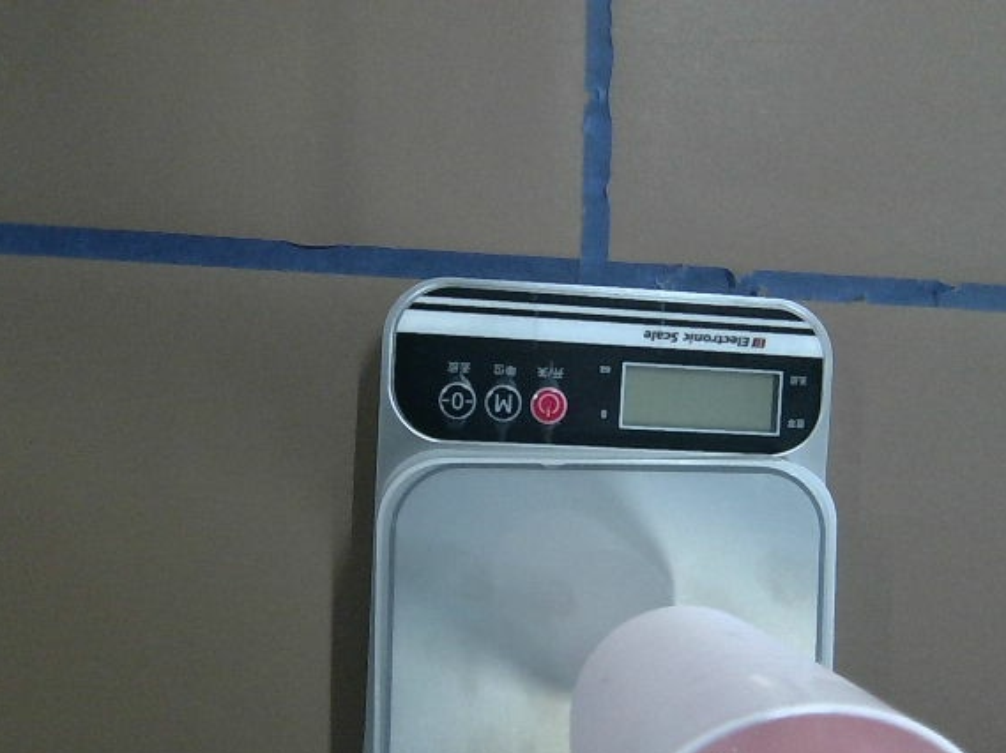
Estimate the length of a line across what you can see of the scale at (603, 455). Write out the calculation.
Real span ≈ 14.3 cm
Edges: (374, 562), (834, 580)
Span in pixels = √((834 - 374)² + (580 - 562)²) = 460 px
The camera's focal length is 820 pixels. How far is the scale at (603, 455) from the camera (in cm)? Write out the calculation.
Depth = focal length · real span / span in pixels = 820 · 14.3 / 460 = 25.5 cm
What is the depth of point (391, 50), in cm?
27.2
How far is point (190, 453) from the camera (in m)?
0.27
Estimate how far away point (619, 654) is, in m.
0.21
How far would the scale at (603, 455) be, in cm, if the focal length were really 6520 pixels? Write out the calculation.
Depth = focal length · real span / span in pixels = 6520 · 14.3 / 460 = 202.7 cm
